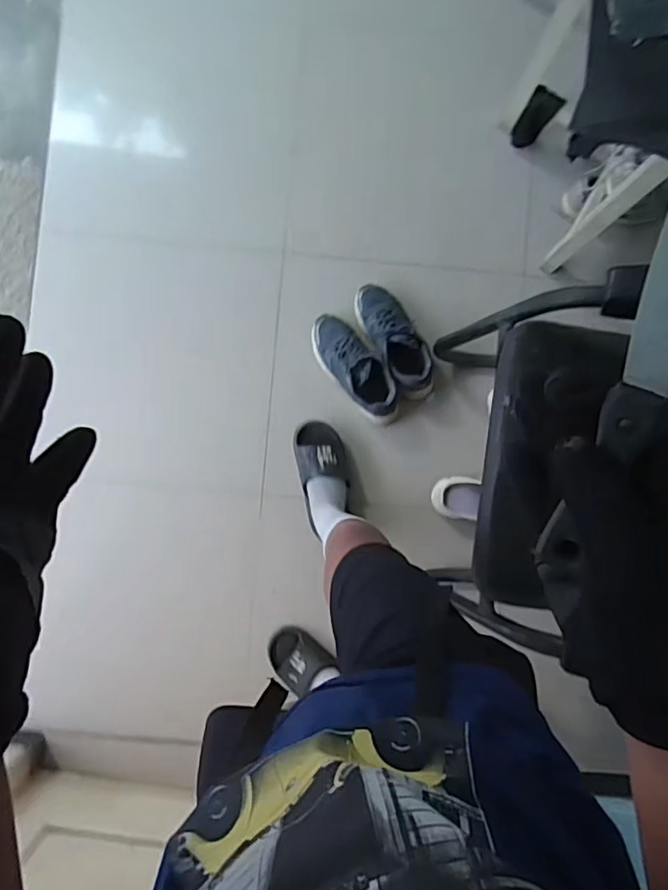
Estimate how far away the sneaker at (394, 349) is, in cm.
131.4
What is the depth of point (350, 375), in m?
1.248
